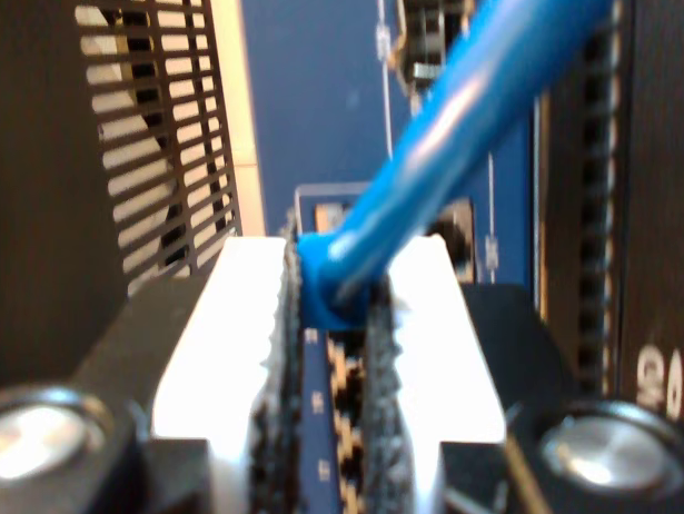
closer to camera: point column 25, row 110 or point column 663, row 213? point column 663, row 213
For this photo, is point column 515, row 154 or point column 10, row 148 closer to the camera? point column 515, row 154
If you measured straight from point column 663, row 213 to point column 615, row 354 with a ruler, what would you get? roughly 0.9in
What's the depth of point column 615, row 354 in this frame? roughly 4.1in
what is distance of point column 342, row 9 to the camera roughly 4.2in
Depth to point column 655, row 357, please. roughly 4.0in
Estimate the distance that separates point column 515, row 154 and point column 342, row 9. roughly 1.4in
